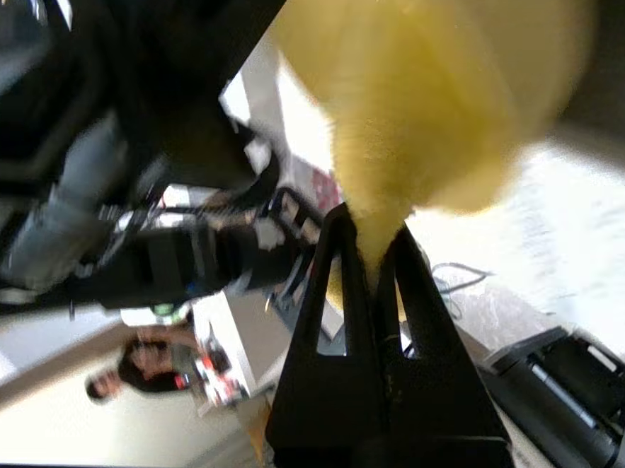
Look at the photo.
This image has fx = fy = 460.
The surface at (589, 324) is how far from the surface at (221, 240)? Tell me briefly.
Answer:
I get 36.7cm.
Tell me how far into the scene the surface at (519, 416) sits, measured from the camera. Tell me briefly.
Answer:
Depth: 41.1cm.
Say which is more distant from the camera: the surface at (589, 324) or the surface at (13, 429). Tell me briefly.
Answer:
The surface at (13, 429) is further away.
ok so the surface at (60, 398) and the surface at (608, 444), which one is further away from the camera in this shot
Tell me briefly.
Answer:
The surface at (60, 398), it's more distant.
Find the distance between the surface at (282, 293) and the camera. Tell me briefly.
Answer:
I'd estimate 56.4cm.
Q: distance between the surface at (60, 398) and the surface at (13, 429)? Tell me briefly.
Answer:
36.5cm or so.
